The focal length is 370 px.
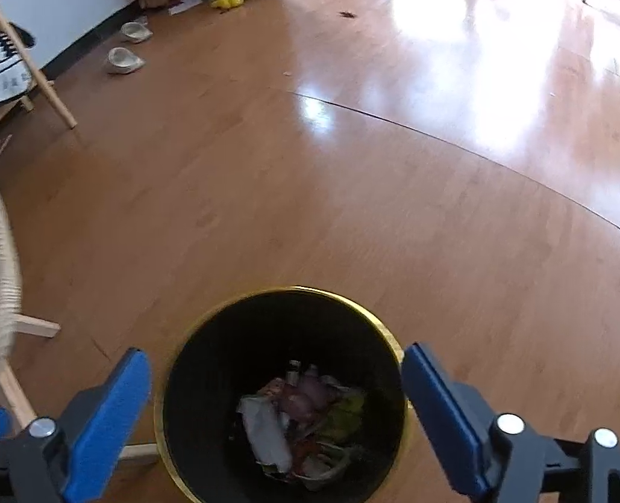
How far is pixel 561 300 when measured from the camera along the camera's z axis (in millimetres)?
551

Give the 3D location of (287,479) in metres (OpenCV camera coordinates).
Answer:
(-0.025, 0.308, 0.430)

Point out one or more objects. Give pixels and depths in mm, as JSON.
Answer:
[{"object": "bin", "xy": [189, 347], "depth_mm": 350}]

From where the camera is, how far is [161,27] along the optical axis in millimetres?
1443

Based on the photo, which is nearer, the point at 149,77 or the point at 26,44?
the point at 26,44

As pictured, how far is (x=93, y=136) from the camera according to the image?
1027mm

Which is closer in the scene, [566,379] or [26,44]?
[566,379]

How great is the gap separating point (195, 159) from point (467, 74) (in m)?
0.790

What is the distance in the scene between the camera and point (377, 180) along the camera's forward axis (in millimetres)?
743

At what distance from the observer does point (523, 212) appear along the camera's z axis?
0.654 meters

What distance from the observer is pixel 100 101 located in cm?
114.9

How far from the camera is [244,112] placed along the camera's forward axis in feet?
3.060

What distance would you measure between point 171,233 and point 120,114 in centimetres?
62.3

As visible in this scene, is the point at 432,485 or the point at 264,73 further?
the point at 264,73

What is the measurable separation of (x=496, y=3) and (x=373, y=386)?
160.8 cm

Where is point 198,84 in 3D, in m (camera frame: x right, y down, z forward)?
(-0.347, -0.538, 1.058)

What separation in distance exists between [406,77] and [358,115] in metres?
0.217

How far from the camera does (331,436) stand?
18.00 inches
